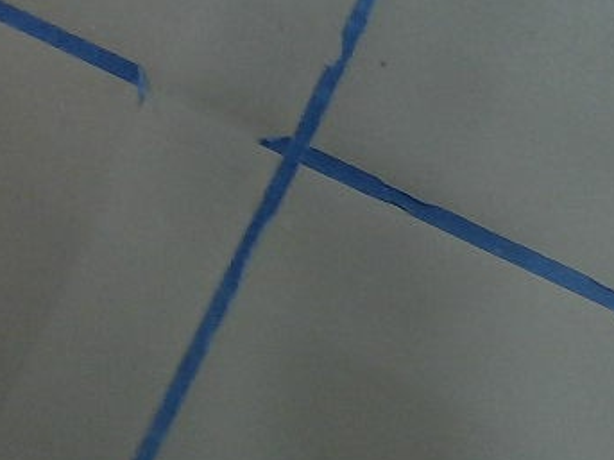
### What's the range from the camera to the point at column 290, row 183 (inches)? Just the number.
16.5

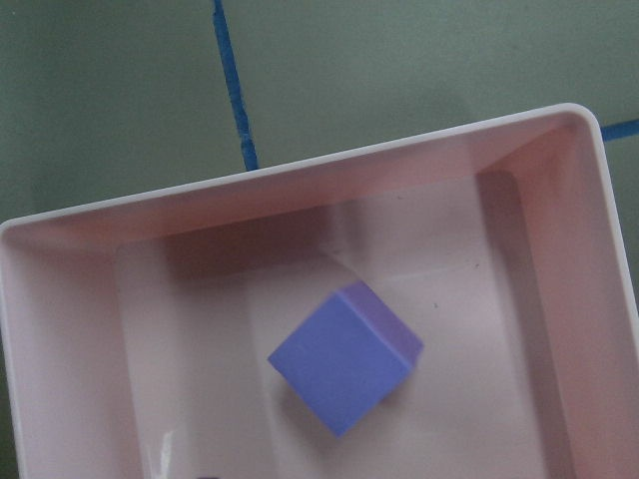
### What's the range from the camera to the point at column 233, row 279 (inches)? Just the number.
13.6

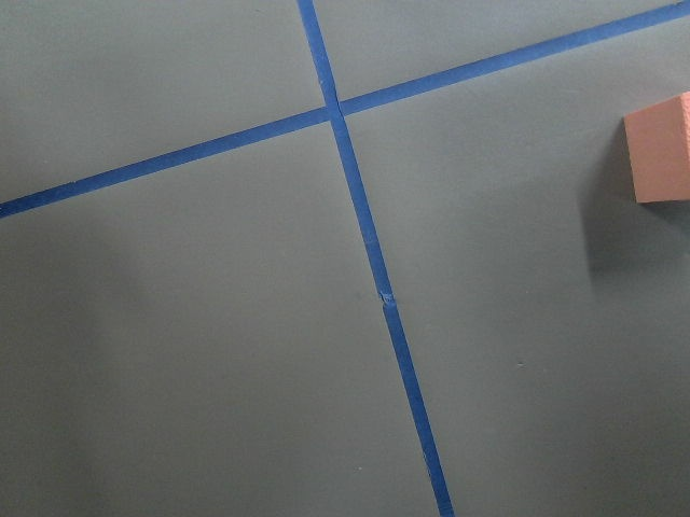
### What's the range from the camera to the point at column 382, row 350 (inches)? Just the number.
13.8

